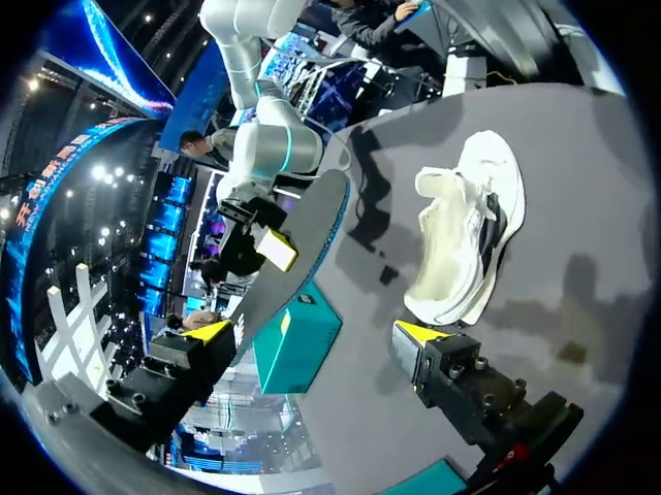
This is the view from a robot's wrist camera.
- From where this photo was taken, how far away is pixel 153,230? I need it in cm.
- 452.0 centimetres
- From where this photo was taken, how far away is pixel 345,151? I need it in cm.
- 79.8 centimetres
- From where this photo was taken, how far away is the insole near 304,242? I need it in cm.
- 19.3 centimetres
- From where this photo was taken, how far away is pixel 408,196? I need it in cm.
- 43.7 centimetres
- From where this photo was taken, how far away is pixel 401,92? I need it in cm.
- 167.0 centimetres
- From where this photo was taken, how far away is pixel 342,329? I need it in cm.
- 52.4 centimetres
